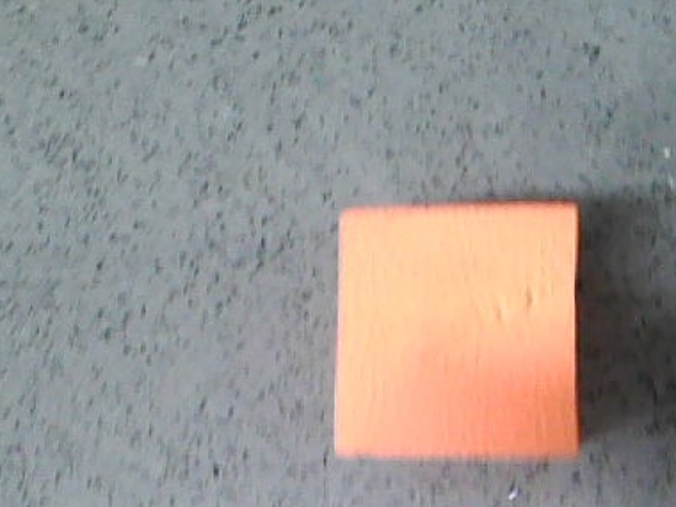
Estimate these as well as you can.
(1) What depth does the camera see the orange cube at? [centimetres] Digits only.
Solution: 21.6
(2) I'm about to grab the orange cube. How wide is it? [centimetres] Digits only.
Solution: 5.9
